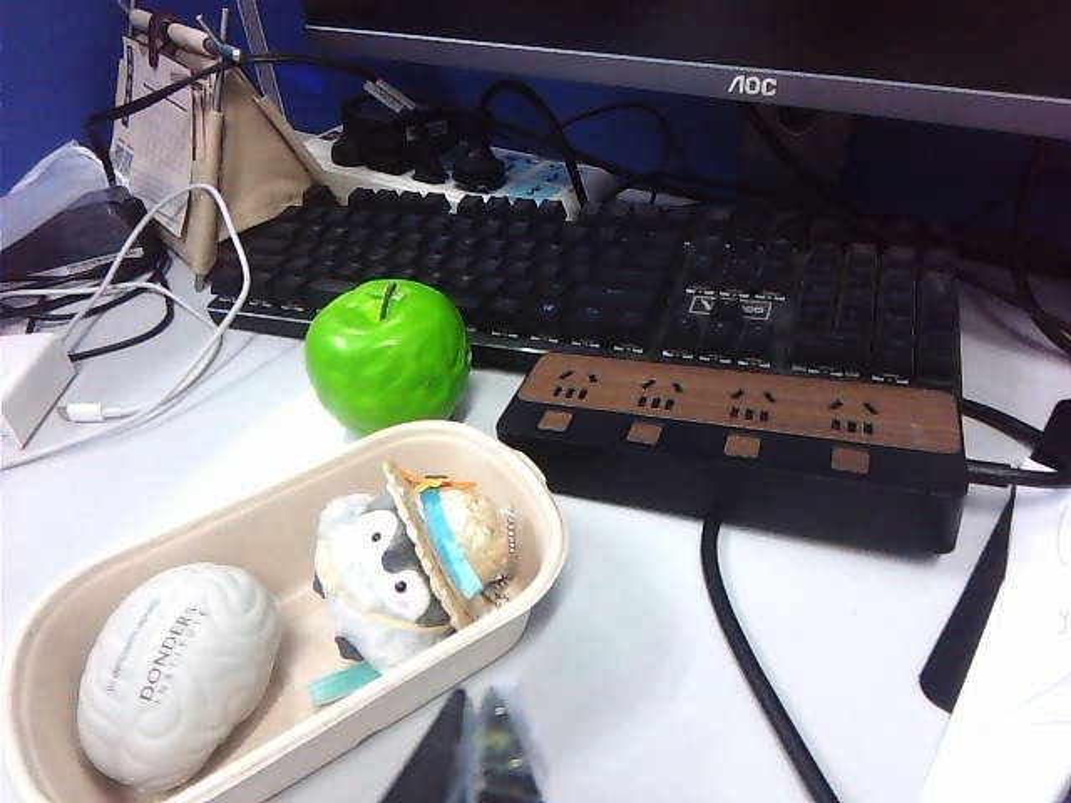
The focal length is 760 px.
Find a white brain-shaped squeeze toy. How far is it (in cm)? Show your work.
Pixel: (178, 668)
Edges: (111, 614), (235, 727)
Apparent size = sqrt((235 - 111)**2 + (727 - 614)**2) = 168 px
Actual size ~ 5.7 cm
Depth = focal length * actual size / apparent size = 760 * 5.7 / 168 = 25.8 cm
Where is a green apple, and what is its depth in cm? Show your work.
Pixel: (387, 353)
Edges: (307, 371), (467, 337)
Apparent size = sqrt((467 - 307)**2 + (371 - 337)**2) = 164 px
Actual size ~ 7.9 cm
Depth = focal length * actual size / apparent size = 760 * 7.9 / 164 = 36.6 cm
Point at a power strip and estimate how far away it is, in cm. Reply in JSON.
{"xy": [737, 445], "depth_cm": 32.3}
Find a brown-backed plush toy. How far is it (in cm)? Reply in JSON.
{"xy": [412, 561], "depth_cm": 26.4}
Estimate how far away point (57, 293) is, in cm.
52.2
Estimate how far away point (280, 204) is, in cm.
54.7
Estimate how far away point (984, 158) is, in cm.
46.7
